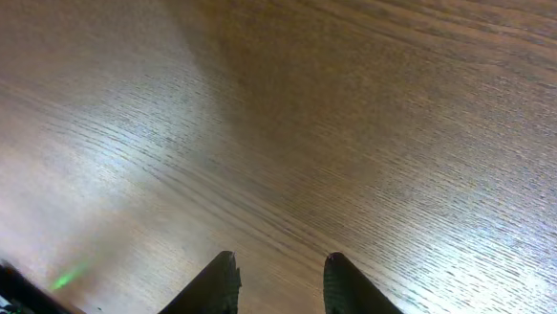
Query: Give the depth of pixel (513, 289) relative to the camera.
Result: 17.8 cm
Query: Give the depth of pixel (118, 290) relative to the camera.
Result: 37.1 cm
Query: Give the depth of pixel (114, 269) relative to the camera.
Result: 35.7 cm
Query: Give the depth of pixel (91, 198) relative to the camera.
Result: 32.5 cm
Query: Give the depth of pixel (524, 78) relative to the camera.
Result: 14.2 cm
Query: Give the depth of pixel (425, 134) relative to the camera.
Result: 16.9 cm
